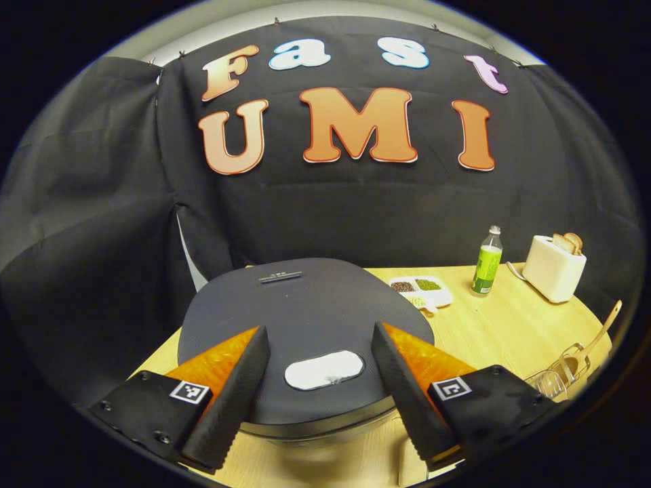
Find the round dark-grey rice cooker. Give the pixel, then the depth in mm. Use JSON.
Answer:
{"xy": [304, 325], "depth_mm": 175}

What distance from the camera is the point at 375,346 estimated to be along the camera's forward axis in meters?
0.137

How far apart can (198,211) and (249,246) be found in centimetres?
32.0

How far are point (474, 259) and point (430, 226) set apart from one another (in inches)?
10.23

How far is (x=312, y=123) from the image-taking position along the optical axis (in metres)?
0.613

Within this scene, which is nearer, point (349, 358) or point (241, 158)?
point (349, 358)

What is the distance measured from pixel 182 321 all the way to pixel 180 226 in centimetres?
53.4

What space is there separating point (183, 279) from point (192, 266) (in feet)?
0.318

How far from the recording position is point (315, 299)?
216mm

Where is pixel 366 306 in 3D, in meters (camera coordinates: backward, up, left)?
(-0.199, -0.069, -0.040)

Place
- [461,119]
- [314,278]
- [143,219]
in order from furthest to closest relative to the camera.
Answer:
1. [143,219]
2. [461,119]
3. [314,278]

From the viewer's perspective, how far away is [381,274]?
681 millimetres

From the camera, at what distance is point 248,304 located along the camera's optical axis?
0.207m

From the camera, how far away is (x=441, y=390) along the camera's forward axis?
63mm

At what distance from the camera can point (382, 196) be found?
26.97 inches

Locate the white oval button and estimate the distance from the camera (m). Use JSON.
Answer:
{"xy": [323, 370], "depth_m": 0.124}

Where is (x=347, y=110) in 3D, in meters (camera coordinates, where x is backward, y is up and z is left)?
(-0.580, 0.492, -0.078)

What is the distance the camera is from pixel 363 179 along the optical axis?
2.208 ft
